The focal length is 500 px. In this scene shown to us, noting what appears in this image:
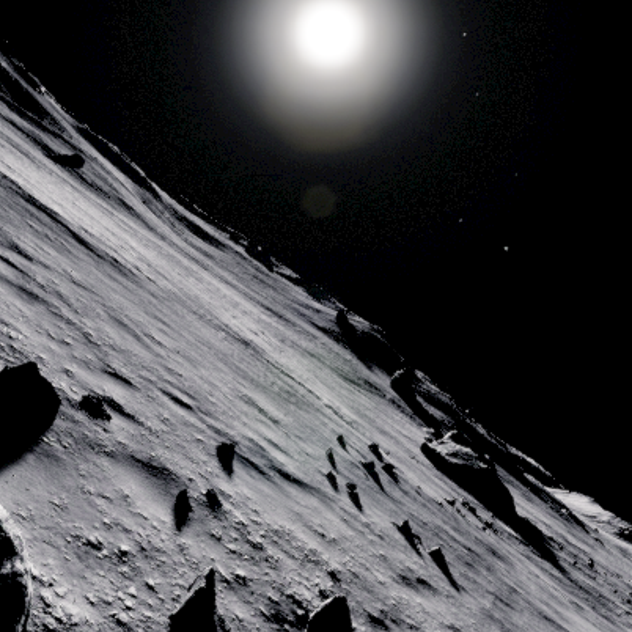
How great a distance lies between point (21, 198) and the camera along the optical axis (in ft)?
49.2

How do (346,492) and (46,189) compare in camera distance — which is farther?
(46,189)

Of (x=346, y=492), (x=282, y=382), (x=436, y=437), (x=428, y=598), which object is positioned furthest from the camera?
(x=436, y=437)

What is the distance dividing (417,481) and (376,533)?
983cm

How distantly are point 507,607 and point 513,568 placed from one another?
18.3 ft

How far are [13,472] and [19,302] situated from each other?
4.04m

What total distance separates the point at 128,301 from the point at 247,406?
4.12m

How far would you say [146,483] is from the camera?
17.7 ft

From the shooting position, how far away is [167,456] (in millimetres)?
6267

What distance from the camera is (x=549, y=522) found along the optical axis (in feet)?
151

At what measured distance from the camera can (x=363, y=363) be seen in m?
69.1

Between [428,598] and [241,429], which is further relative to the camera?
[241,429]

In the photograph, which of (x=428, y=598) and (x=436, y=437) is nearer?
(x=428, y=598)

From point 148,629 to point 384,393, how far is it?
5266cm

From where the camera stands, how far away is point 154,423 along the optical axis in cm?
688

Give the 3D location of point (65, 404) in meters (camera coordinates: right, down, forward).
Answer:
(-2.70, 0.92, 5.63)

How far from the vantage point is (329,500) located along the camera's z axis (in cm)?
921

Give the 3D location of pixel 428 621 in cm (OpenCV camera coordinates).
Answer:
(151, 402, 738)

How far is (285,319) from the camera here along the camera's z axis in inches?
2338

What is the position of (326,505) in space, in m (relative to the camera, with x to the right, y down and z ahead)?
(0.18, 3.07, 8.86)

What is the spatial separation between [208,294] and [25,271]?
18.9 meters

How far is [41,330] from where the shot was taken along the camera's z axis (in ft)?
22.9

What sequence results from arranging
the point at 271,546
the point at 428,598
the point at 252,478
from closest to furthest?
the point at 271,546, the point at 252,478, the point at 428,598
